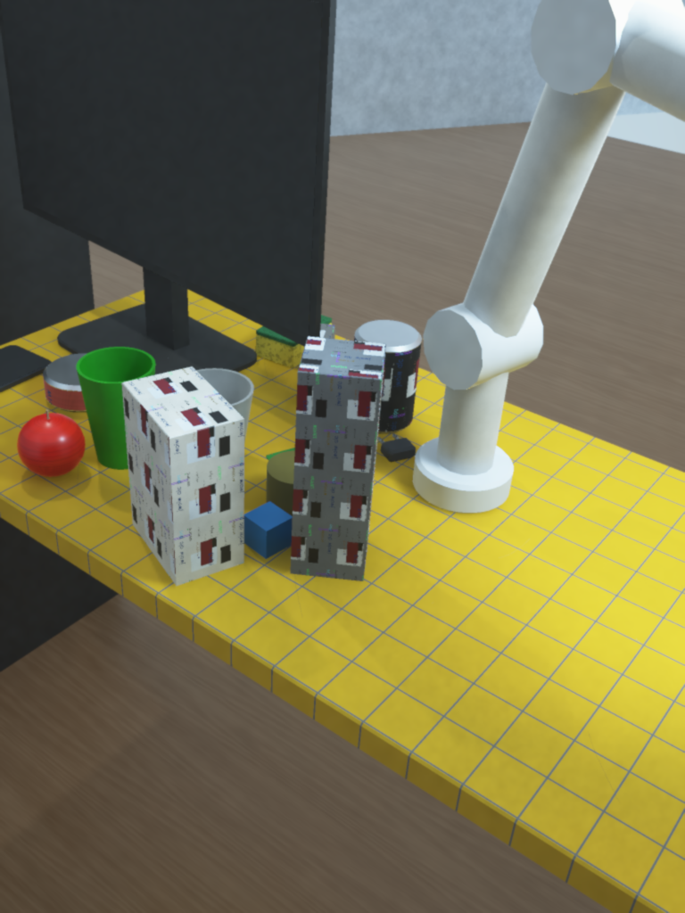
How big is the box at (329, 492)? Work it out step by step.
Physical size ≈ 21.8 cm
Edge pixels: (322, 576), (343, 340)
Size in the image = √((343 − 322)² + (576 − 340)²) = 237 px
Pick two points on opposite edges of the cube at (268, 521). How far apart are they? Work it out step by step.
Physical size ≈ 5.3 cm
Edge pixels: (268, 502), (268, 557)
Size in the image = 557 − 502 = 55 px
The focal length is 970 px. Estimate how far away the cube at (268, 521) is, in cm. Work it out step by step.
Depth = focal length × physical size ÷ size in the image = 970 × 5.3 ÷ 55 = 93.5 cm
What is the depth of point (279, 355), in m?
1.212
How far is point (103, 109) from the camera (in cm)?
111.0
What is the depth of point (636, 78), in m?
0.668
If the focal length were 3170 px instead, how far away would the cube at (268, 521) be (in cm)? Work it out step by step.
Depth = focal length × physical size ÷ size in the image = 3170 × 5.3 ÷ 55 = 305.5 cm
